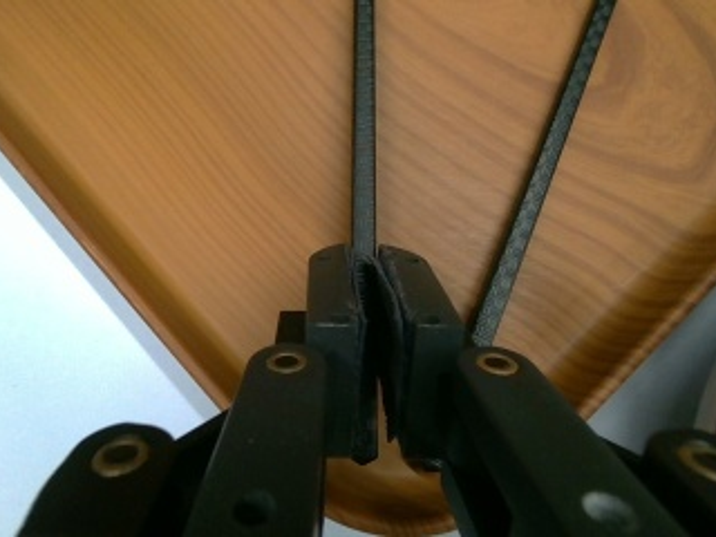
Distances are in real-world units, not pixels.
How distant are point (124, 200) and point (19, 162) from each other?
0.02 metres

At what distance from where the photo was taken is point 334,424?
7.6 centimetres

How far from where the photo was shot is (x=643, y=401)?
0.12 metres

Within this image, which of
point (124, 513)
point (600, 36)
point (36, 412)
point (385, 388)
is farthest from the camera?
point (600, 36)

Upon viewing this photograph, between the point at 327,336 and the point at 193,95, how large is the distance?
0.08 m

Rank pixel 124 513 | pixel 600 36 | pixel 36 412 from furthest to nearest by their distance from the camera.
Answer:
pixel 600 36 → pixel 36 412 → pixel 124 513

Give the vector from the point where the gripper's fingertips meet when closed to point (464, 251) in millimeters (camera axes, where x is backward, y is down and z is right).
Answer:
(-7, -10, 25)

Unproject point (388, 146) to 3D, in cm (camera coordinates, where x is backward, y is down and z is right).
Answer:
(-12.3, -3.1, 0.7)

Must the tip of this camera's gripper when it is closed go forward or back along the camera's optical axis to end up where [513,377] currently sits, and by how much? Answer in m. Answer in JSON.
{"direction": "back", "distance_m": 0.044}

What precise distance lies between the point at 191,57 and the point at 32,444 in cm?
10.3

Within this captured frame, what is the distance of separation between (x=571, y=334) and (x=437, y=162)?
52mm

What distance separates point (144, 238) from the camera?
115 millimetres

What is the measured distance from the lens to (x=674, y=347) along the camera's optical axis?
12.3 cm

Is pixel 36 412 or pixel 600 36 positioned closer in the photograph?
pixel 36 412

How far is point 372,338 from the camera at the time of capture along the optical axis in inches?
3.72

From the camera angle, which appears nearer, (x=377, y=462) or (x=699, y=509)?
(x=699, y=509)

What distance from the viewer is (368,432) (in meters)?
0.09

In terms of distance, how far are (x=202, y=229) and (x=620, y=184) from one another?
0.340 ft

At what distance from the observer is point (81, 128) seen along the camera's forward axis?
0.387ft

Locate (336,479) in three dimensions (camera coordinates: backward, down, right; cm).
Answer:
(-10.5, 4.6, -0.5)

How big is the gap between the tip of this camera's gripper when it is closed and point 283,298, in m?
0.02

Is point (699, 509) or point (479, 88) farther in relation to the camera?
point (479, 88)

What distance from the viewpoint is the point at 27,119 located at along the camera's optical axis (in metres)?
0.12

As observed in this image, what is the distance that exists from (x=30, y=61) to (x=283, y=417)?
0.398 feet

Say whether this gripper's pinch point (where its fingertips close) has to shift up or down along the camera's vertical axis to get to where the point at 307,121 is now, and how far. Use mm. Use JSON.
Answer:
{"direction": "up", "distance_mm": 44}

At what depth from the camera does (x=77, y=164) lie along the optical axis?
0.12m

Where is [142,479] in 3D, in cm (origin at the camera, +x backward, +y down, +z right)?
(-5.3, 2.4, -2.4)
